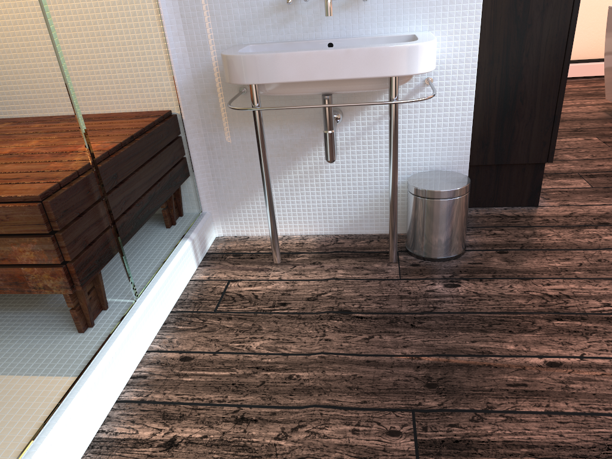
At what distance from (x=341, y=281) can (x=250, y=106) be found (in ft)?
2.38

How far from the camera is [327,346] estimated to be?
1522mm

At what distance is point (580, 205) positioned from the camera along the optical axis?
2.27 m

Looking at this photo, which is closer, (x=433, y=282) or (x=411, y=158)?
(x=433, y=282)

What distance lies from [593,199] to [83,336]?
6.92ft

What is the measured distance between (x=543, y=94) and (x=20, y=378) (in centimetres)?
198

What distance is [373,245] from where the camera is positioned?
6.79 ft

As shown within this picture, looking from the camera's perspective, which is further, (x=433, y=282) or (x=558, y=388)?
(x=433, y=282)

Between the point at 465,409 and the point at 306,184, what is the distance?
110cm

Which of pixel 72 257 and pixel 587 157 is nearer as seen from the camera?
pixel 72 257

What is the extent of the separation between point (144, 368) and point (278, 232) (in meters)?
0.89

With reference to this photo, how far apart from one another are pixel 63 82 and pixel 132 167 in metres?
0.36

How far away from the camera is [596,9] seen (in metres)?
4.67

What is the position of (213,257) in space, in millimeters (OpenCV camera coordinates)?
(-364, 28, 2072)

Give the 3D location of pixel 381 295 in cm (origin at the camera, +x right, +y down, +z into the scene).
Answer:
(25, 15, 174)

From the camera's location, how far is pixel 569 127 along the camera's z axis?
3.38 m

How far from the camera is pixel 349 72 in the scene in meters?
1.52

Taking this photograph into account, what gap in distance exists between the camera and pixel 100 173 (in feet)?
4.48

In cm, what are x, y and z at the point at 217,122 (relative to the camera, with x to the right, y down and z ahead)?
(-33, -48, 199)

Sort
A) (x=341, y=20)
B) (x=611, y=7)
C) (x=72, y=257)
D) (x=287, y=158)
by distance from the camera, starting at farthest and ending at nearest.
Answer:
(x=611, y=7) → (x=287, y=158) → (x=341, y=20) → (x=72, y=257)

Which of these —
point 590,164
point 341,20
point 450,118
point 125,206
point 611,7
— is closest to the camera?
point 125,206

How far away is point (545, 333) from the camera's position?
1502 millimetres

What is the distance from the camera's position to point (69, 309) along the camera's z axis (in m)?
1.22
